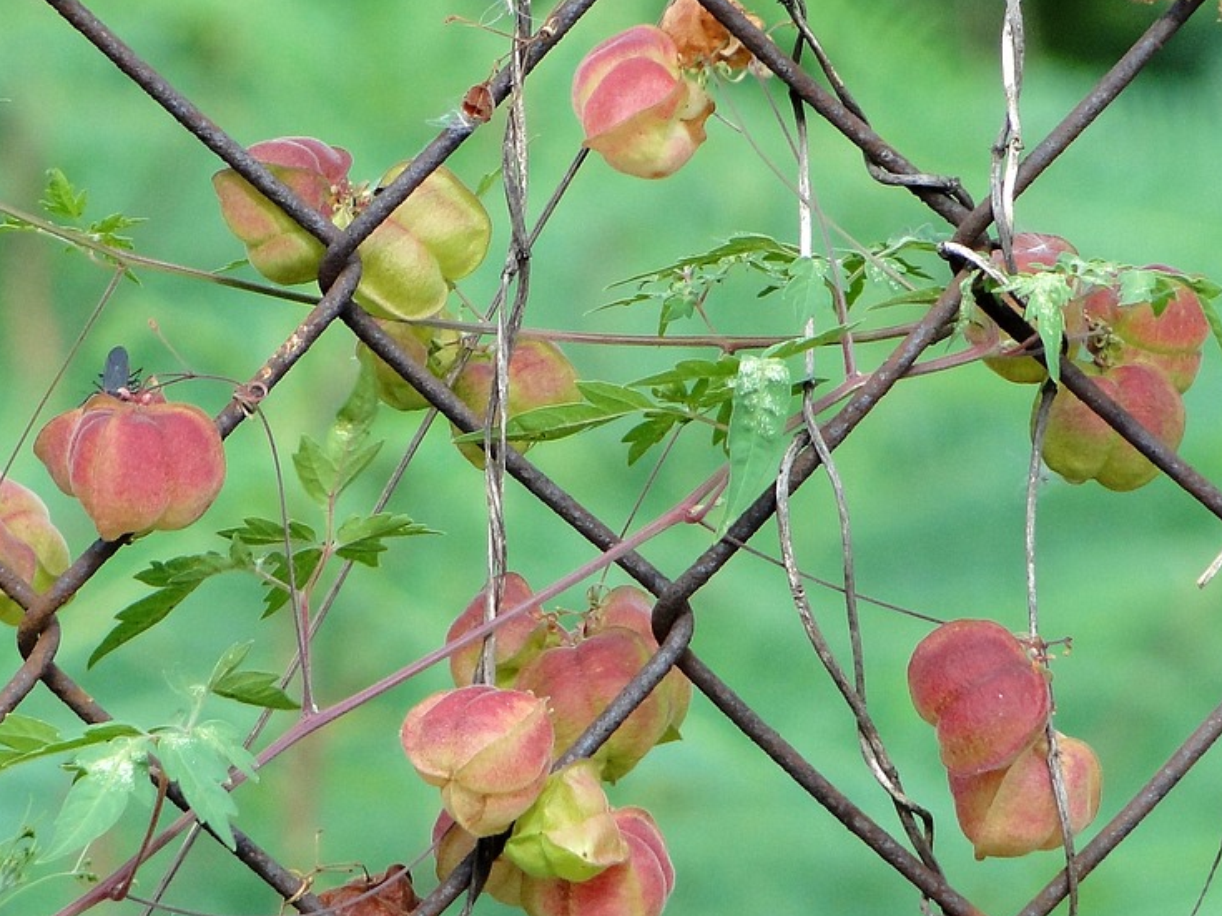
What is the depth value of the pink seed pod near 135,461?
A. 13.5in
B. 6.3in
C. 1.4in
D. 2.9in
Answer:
A.
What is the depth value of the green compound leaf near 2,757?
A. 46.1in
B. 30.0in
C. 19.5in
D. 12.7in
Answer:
D.
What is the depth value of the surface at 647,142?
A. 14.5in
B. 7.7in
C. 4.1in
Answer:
A.
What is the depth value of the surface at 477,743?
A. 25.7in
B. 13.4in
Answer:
B.
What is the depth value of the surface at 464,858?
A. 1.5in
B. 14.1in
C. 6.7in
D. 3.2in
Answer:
B.
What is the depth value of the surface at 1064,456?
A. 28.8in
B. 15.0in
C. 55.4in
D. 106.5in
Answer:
B.
